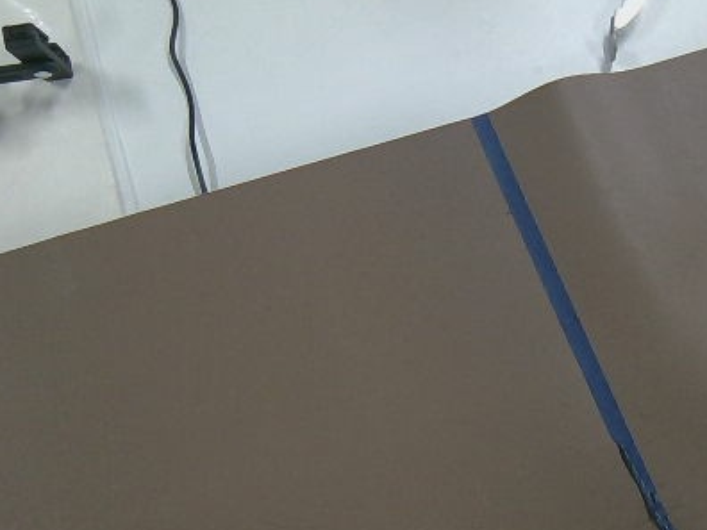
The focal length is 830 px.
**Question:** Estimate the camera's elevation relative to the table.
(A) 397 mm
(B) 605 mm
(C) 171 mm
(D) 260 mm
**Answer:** (A)

